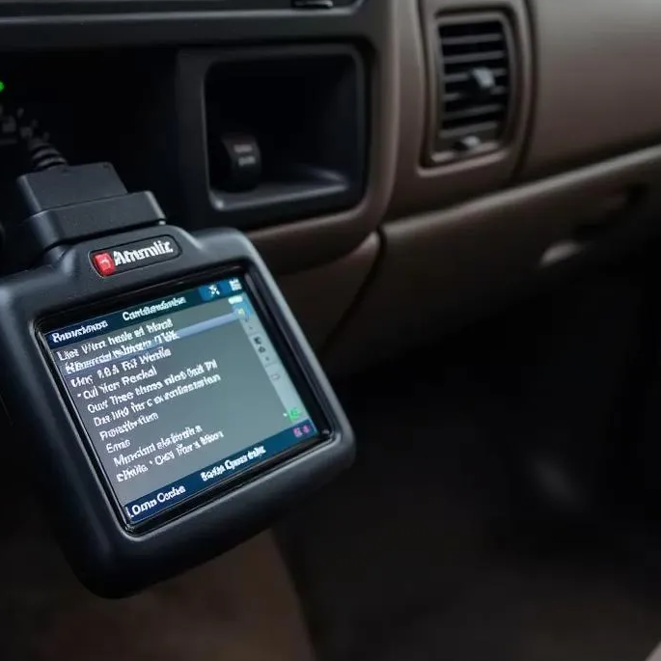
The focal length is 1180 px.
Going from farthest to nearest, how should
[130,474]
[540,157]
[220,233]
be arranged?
[540,157] → [220,233] → [130,474]

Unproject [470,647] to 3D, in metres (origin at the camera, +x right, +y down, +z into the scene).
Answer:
(0.17, 0.39, 1.47)

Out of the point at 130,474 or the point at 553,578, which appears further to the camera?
the point at 553,578

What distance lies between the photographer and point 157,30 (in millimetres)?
731

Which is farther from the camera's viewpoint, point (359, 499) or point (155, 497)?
point (359, 499)

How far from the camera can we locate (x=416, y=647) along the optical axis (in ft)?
4.78

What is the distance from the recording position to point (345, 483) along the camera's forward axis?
1559mm

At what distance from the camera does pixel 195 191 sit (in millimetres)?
794

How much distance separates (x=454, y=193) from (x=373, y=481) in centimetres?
59

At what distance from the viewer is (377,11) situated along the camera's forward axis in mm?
866

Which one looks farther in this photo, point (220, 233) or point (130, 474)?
point (220, 233)

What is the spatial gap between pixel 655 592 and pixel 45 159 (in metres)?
1.15

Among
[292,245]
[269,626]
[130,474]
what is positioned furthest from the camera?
[269,626]

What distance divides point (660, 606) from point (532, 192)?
651 millimetres

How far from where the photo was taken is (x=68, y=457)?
1.89 feet

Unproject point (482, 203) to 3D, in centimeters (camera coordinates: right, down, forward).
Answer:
(15, -13, 117)

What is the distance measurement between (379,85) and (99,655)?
2.36 ft

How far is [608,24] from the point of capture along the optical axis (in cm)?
120

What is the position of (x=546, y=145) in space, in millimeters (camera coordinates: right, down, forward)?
(217, -186, 1180)

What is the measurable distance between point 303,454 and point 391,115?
0.33 metres

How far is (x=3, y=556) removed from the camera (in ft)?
4.25

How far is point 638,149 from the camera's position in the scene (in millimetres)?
1351

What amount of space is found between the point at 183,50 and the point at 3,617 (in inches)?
29.8
